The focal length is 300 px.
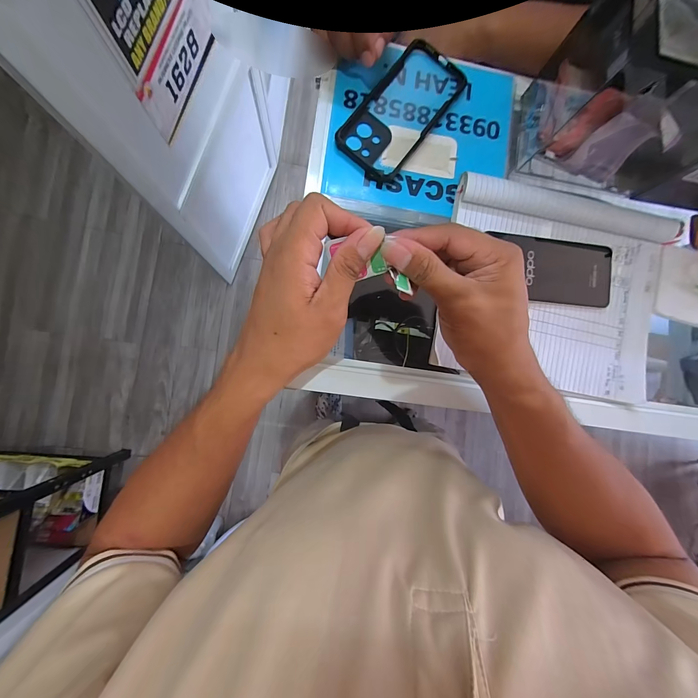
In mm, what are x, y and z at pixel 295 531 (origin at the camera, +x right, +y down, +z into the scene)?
(-36, 123, 205)

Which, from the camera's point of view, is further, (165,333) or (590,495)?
(165,333)

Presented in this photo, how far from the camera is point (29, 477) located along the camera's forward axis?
3.208ft

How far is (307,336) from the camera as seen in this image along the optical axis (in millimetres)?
208

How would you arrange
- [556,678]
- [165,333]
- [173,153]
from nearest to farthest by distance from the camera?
[556,678] → [173,153] → [165,333]

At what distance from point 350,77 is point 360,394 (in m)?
0.355

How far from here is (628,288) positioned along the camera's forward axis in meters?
0.351

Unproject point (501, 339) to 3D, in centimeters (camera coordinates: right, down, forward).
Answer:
(10.6, -0.7, 21.0)

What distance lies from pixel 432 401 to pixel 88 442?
4.850 ft

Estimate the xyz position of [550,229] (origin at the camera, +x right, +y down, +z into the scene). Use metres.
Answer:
(0.230, -0.137, 0.346)

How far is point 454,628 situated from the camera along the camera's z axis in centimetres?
14.3

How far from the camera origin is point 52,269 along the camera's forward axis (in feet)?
4.075

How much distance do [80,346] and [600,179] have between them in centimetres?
164.7

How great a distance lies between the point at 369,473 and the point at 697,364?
2.573 feet

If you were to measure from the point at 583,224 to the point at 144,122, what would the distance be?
0.771 meters

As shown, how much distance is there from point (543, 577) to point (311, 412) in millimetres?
1179

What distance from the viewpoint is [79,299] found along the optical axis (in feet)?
4.087

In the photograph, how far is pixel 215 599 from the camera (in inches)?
6.71

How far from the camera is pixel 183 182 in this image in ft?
2.528

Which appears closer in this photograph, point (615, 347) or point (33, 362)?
point (615, 347)

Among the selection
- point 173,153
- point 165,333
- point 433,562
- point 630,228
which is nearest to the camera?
point 433,562

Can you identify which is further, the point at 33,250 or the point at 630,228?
the point at 33,250

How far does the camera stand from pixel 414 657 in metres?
0.135
